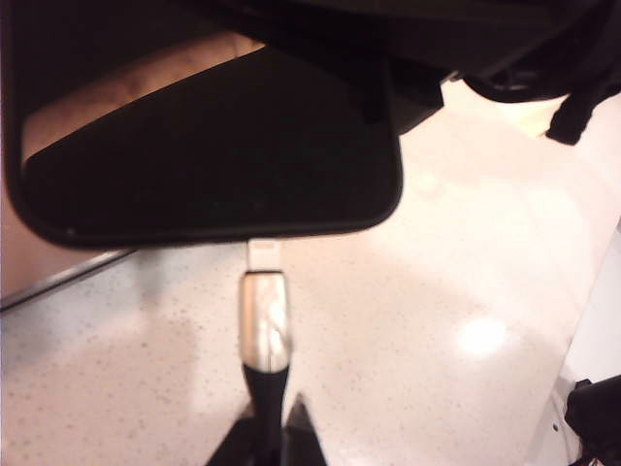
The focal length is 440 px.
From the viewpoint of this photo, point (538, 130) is 54 centimeters away.
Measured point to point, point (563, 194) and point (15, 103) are 51 centimeters apart.
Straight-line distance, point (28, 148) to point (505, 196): 39 centimeters.
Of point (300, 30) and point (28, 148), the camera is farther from point (300, 30).
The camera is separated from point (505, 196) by 40 centimeters.
